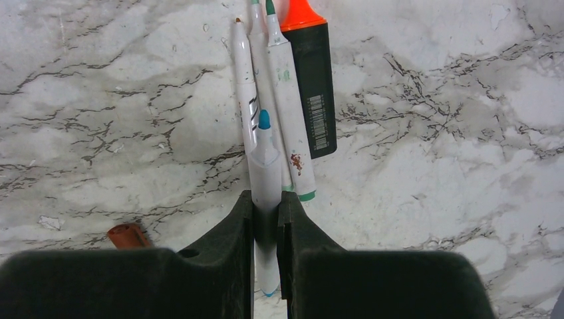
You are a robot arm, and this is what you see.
Q1. what depth is the bared blue-tipped marker seen at (265, 159) at
Answer in centimeters. Use a full sentence.
A1. The bared blue-tipped marker seen at (265, 159) is at a depth of 11.4 cm.

Q2. What is the depth value of the uncapped markers seen at (287, 86) (centimeters)? Use a full sentence.
A2. Judging by eye, the uncapped markers seen at (287, 86) are 15.1 cm from the camera.

Q3. please estimate depth for the spot at pixel (338, 191)
Answer in centimeters. Use a full sentence.
A3. In this image, the depth of the spot at pixel (338, 191) is roughly 20.2 cm.

Q4. Measure the straight-line distance from the uncapped markers seen at (287, 86) to the spot at pixel (321, 125). Answer in centimeters. Use a full sentence.
A4. The distance of the uncapped markers seen at (287, 86) from the spot at pixel (321, 125) is about 3.1 cm.

